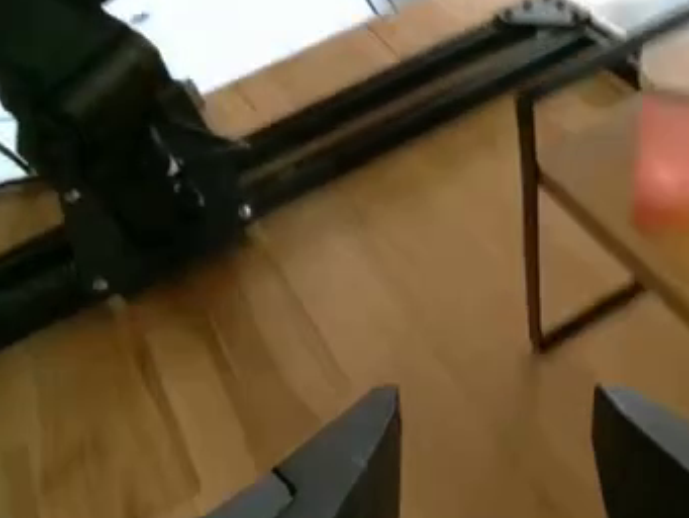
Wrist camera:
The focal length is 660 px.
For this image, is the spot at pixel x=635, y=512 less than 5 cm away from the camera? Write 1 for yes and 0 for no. 0
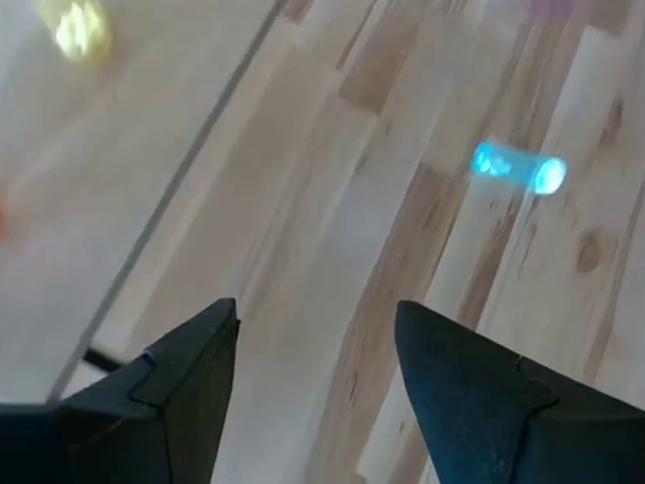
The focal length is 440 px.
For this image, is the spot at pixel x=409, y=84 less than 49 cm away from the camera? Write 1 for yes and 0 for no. 1
